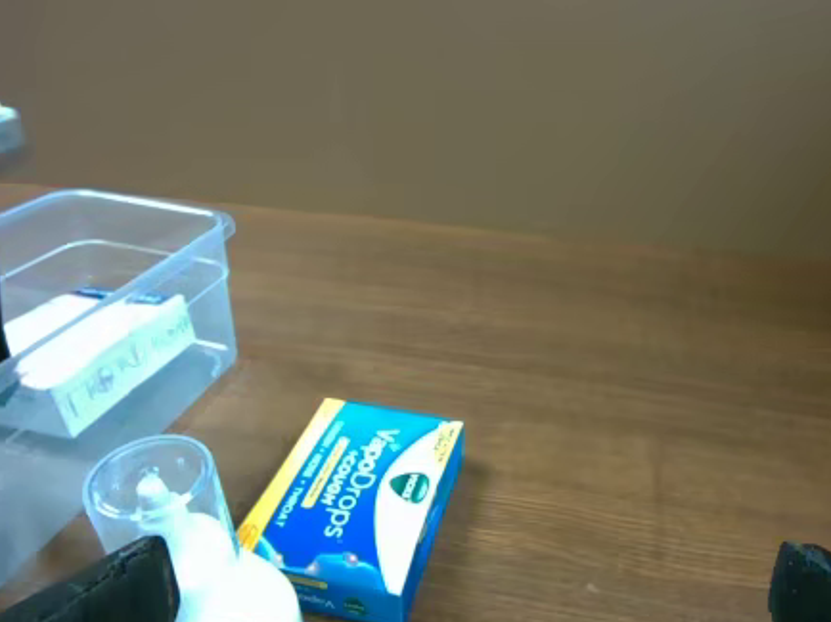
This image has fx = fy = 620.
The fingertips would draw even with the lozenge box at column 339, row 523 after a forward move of 146 millimeters.
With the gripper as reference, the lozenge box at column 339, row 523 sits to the left.
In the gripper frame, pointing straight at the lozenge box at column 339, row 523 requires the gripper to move down.
